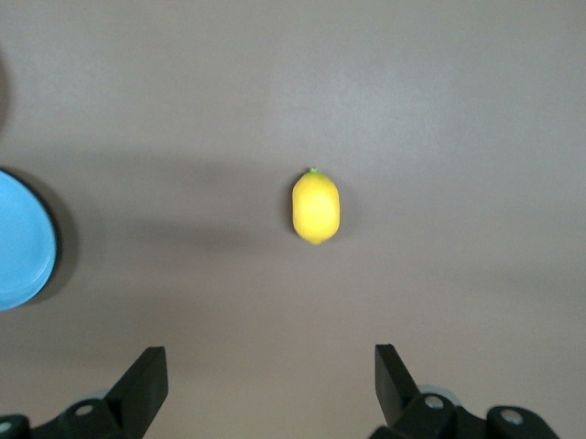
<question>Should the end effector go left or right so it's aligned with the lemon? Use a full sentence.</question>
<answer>Aligning the TCP with the lemon requires a shift to the right.</answer>
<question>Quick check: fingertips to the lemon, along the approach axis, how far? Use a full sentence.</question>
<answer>Projected onto the approach axis, the distance from the fingertips to the lemon comes to 249 mm.</answer>
